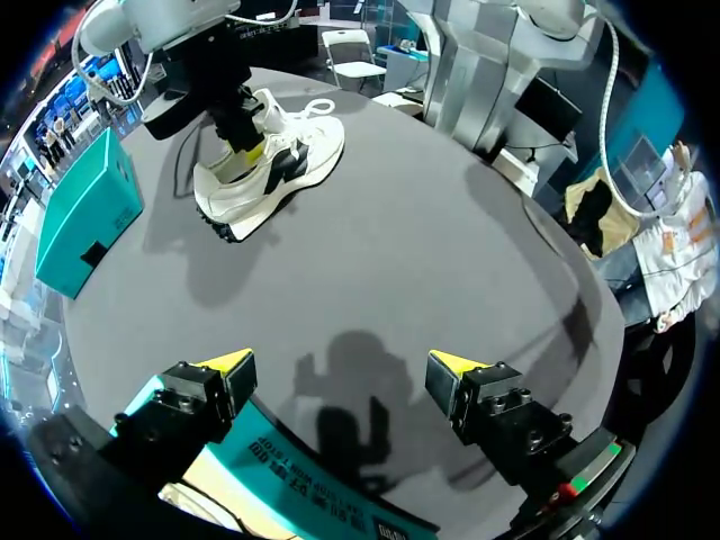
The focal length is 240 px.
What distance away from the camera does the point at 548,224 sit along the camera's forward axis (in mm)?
376

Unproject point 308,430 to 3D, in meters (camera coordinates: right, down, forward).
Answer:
(-0.051, 0.188, 0.229)

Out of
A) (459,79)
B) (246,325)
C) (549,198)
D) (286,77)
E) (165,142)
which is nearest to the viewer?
(246,325)

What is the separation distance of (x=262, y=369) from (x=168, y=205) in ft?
1.197

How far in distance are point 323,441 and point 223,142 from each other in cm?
59.0

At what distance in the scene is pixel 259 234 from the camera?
1.088 feet

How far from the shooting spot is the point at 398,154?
0.417 meters

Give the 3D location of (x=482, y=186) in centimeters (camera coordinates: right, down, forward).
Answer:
(25.5, -16.4, 39.9)

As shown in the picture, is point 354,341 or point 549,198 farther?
point 549,198

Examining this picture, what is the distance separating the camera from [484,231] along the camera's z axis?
35.5cm

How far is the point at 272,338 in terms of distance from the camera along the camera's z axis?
27.3cm

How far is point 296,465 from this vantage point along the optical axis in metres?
0.195

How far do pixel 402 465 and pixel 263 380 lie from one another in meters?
0.201

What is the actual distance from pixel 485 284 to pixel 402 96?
42.43 inches

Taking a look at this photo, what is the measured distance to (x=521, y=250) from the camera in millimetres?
344

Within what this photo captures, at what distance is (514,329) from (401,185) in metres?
0.298

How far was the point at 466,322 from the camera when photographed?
29.2 centimetres

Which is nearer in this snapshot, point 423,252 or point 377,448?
point 377,448

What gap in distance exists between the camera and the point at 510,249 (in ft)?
1.127

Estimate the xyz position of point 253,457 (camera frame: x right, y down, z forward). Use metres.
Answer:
(-0.115, 0.218, 0.194)

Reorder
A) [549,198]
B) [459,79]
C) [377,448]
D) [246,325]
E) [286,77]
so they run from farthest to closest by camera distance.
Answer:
1. [549,198]
2. [286,77]
3. [459,79]
4. [246,325]
5. [377,448]

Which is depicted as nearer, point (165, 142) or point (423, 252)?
point (423, 252)

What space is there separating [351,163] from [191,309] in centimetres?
35.5
